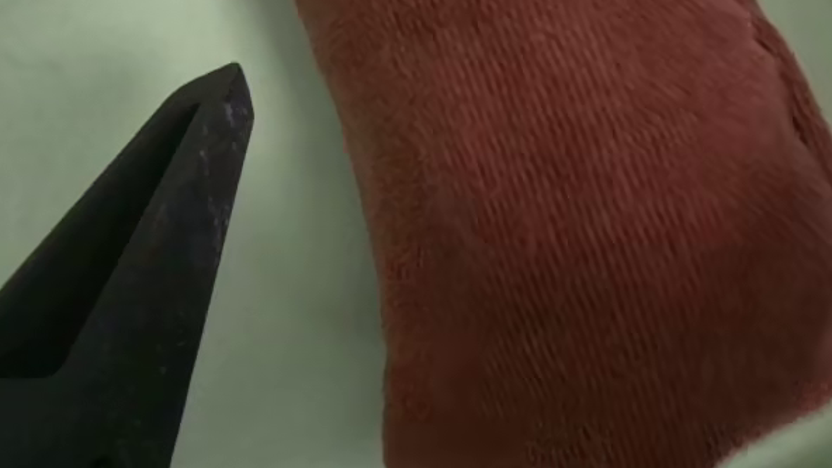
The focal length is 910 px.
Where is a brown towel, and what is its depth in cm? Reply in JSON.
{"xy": [631, 271], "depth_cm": 12.4}
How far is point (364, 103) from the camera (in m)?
0.14
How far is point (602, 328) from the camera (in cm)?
12.6
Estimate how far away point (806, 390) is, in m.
0.13
